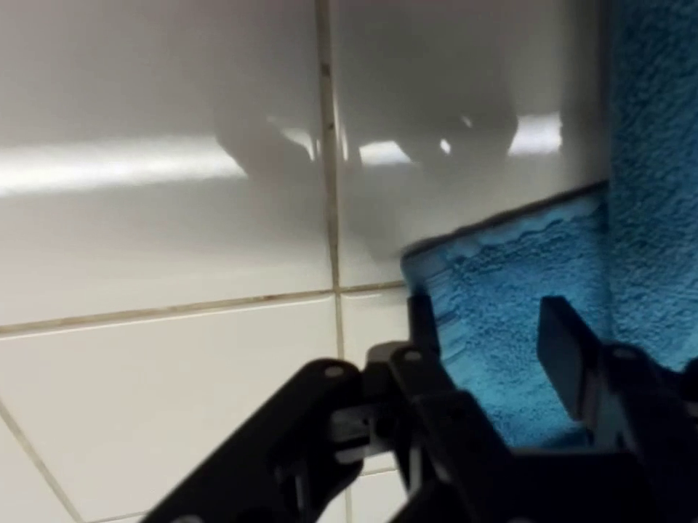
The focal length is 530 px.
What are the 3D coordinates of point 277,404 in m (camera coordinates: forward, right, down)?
(0.109, -0.014, 0.029)

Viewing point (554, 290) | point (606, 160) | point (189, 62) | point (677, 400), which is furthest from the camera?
point (554, 290)

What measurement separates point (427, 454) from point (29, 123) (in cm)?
11.5

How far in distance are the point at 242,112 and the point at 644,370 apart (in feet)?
0.367

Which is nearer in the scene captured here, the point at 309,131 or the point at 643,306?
the point at 309,131

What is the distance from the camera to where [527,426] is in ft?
0.701

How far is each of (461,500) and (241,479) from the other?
3.7 cm

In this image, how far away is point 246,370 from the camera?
0.624ft

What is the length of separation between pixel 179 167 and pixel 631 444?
0.391 feet

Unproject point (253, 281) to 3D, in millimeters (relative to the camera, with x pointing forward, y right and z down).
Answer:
(166, -29, 6)

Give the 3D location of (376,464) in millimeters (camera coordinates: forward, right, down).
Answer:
(238, 13, 91)

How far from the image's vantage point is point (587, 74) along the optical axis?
137 mm

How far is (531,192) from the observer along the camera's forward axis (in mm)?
159

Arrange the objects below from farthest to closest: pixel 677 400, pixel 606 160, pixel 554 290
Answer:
pixel 554 290 > pixel 606 160 > pixel 677 400

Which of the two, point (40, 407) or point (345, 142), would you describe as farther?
point (40, 407)

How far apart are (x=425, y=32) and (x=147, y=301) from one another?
110 mm

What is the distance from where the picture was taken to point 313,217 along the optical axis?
15.5 cm

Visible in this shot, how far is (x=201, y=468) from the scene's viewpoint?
0.094 metres

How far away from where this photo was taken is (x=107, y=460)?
0.210 m

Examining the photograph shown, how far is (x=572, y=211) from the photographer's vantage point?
0.159 m

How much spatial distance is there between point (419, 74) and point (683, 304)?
113 millimetres

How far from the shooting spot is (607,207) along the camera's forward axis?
0.157 metres
